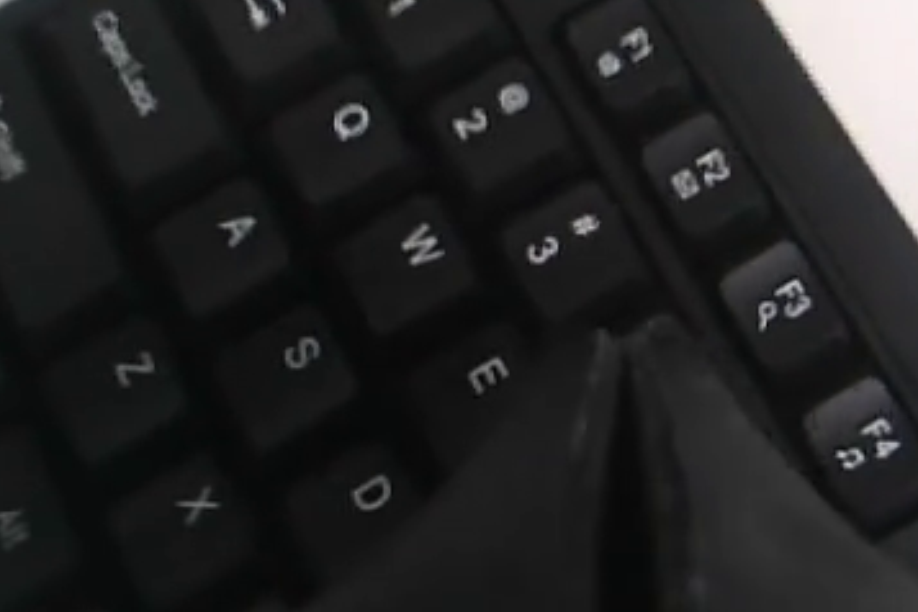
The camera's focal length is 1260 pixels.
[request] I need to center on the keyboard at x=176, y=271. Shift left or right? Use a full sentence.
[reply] To center on the keyboard at x=176, y=271, the arm must translate left.
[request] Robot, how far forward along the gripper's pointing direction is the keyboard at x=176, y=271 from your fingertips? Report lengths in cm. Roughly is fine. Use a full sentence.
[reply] The gripper's remaining advance to be level with the keyboard at x=176, y=271 is 4 cm.
